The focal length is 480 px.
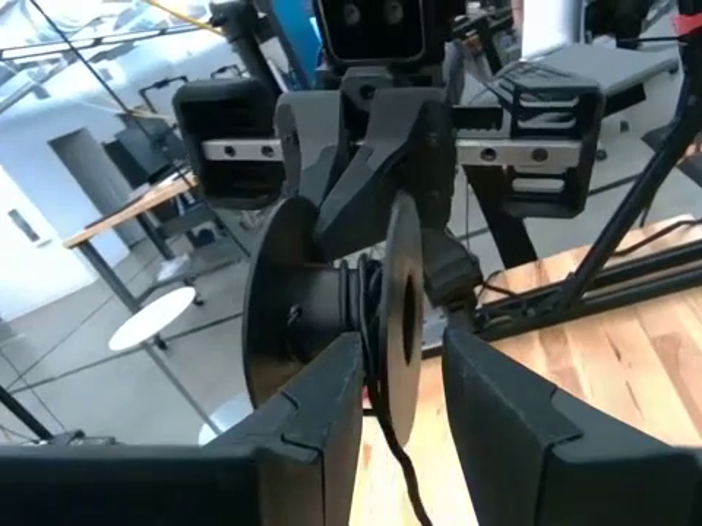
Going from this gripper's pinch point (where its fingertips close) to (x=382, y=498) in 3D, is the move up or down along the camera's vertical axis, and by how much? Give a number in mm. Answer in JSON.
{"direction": "down", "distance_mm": 264}

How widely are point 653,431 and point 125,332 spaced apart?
6.696 ft

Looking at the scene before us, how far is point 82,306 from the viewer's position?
5.31 metres

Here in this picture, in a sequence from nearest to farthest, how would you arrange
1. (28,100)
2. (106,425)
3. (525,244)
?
1. (525,244)
2. (106,425)
3. (28,100)

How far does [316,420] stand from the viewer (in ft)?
0.21

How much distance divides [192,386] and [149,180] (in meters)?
1.95

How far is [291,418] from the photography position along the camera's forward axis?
2.48 inches

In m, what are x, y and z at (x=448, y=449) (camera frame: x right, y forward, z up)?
(0.120, 0.578, -0.230)

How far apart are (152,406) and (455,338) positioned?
3151 millimetres

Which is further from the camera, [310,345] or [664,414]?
[664,414]

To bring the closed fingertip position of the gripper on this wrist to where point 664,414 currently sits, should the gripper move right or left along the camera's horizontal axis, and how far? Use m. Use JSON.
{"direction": "right", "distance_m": 0.315}

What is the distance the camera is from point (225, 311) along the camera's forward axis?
3.62 metres

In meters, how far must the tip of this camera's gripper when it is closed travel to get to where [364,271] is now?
0.04

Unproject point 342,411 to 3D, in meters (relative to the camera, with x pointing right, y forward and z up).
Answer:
(-0.001, 0.067, -0.021)

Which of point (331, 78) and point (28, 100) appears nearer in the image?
point (331, 78)

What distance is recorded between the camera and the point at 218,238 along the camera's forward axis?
376.9 centimetres

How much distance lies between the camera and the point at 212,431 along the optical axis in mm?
2284

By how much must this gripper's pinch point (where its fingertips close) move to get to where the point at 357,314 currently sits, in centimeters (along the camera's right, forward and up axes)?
(-1.2, 2.7, 0.5)

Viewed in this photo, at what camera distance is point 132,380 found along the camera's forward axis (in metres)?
3.35

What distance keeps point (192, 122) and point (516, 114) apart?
14.1 cm

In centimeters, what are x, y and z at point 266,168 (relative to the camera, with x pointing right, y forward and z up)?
(-3.9, 22.3, 4.4)

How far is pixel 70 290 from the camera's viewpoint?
5.66 meters

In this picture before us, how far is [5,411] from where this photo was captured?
291.1cm

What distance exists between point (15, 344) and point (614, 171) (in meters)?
5.85

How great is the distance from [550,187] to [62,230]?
6306 millimetres

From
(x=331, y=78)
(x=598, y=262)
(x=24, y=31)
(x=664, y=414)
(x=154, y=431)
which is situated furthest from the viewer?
(x=24, y=31)

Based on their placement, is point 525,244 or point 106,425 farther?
point 106,425
